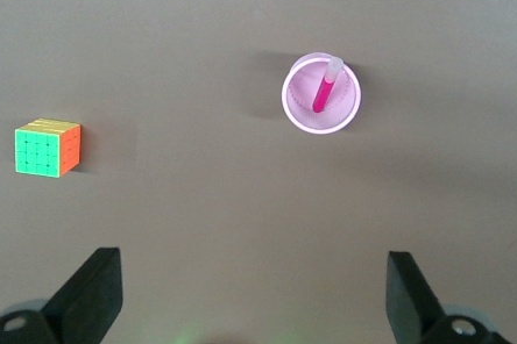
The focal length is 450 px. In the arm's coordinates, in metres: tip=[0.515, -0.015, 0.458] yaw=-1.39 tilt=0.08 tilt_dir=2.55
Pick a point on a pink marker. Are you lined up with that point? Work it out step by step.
Pink marker: pixel (334, 63)
Spot straight below the gripper: (294, 109)
Error right in the picture ~ 0.049 m
Error up in the picture ~ 0.059 m
Picture right, in the arm's axes = (cos(yaw), sin(yaw)) = (cos(-1.39), sin(-1.39)) = (0.180, -0.984)
Picture up, in the arm's axes = (-sin(yaw), cos(yaw)) = (0.984, 0.180)
Move = error right * picture right + error up * picture up = 0.049 * (0.180, -0.984) + 0.059 * (0.984, 0.180) = (0.067, -0.038) m
New position = tip + move = (0.515, -0.015) + (0.067, -0.038) = (0.582, -0.053) m
Distance to move = sqrt(0.067**2 + (-0.038)**2) = 0.077 m
Lined up (within 0.02 m)? 0.077 >= 0.02, so no
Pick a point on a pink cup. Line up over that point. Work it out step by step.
Pink cup: pixel (301, 85)
Spot straight below the gripper: (294, 109)
Error right in the picture ~ 0.008 m
Error up in the picture ~ 0.028 m
Picture right, in the arm's axes = (cos(yaw), sin(yaw)) = (cos(-1.39), sin(-1.39)) = (0.180, -0.984)
Picture up, in the arm's axes = (-sin(yaw), cos(yaw)) = (0.984, 0.180)
Move = error right * picture right + error up * picture up = 0.008 * (0.180, -0.984) + 0.028 * (0.984, 0.180) = (0.029, -0.003) m
New position = tip + move = (0.515, -0.015) + (0.029, -0.003) = (0.544, -0.018) m
Distance to move = sqrt(0.029**2 + (-0.003)**2) = 0.029 m
Lined up before the move (within 0.02 m)? 0.029 >= 0.02, so no
